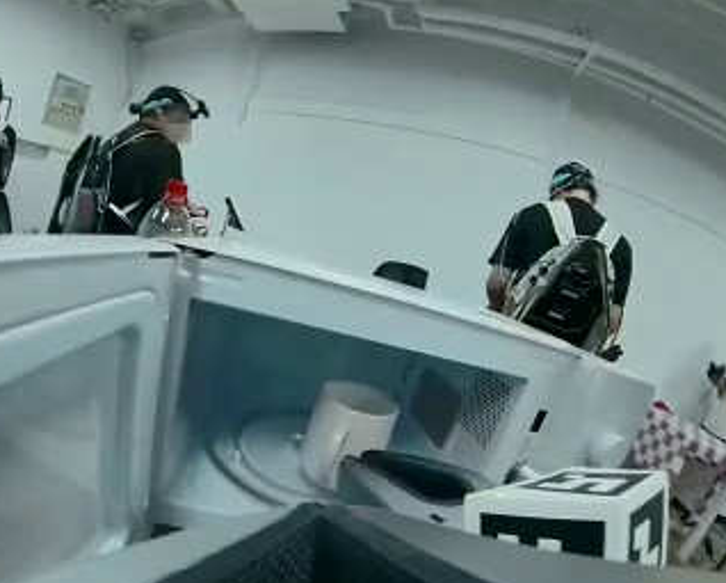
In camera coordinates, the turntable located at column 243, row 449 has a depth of 32.5 cm.
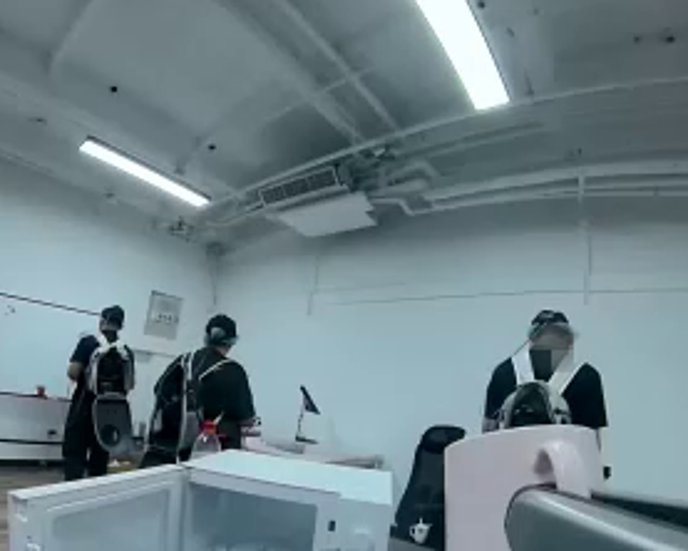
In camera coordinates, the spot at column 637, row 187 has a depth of 218.9 cm.
